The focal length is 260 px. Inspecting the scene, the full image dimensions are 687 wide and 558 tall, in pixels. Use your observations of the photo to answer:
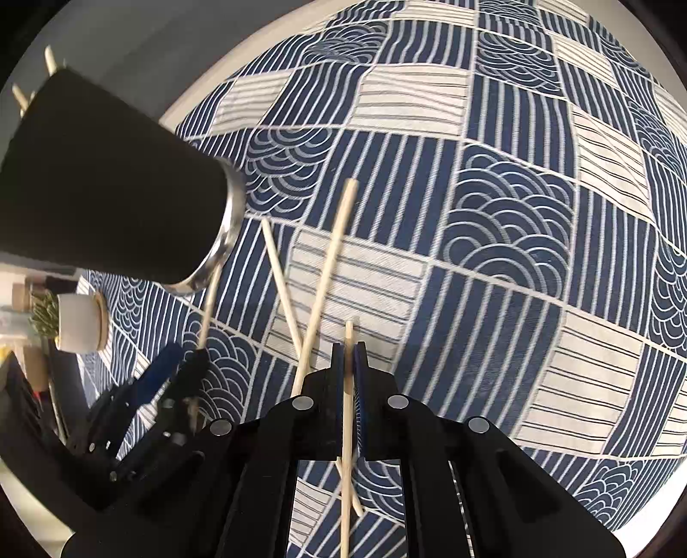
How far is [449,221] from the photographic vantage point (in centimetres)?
12.5

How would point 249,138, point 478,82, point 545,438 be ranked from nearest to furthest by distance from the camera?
point 545,438, point 478,82, point 249,138

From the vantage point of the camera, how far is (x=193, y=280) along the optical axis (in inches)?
6.67

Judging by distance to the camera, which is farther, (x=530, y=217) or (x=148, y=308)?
(x=148, y=308)

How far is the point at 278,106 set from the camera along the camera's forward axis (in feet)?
0.559

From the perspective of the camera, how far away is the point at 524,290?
10.9cm

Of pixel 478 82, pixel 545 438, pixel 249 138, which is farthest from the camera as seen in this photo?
pixel 249 138

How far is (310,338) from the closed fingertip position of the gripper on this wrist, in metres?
0.022

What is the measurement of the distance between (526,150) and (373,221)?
0.350 feet

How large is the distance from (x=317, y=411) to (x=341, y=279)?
0.248 ft

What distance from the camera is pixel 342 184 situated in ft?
0.475

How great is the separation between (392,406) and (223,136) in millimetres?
233

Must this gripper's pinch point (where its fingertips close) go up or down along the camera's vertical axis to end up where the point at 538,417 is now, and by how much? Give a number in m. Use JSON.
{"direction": "down", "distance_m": 0.033}

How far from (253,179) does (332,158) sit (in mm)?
59

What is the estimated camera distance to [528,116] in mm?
112

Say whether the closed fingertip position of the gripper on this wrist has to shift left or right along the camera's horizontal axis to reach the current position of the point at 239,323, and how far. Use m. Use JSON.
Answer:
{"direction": "left", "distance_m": 0.066}

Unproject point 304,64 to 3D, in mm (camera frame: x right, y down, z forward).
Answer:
(-34, -195, 169)

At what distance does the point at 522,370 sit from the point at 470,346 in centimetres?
3.3

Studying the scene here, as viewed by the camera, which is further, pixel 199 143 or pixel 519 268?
pixel 199 143

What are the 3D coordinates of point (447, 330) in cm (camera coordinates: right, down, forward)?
(5.1, 2.2, 11.9)

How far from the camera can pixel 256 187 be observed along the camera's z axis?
6.48 inches

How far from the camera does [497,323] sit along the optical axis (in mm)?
112

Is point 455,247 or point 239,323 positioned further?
point 239,323

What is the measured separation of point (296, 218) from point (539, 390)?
16.7 centimetres

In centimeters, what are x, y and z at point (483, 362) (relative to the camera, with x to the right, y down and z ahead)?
(6.9, 3.8, 11.2)

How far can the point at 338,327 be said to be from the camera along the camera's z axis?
13.6cm

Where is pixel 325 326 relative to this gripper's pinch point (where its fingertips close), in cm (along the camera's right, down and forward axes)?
(-1.0, -1.5, 0.9)
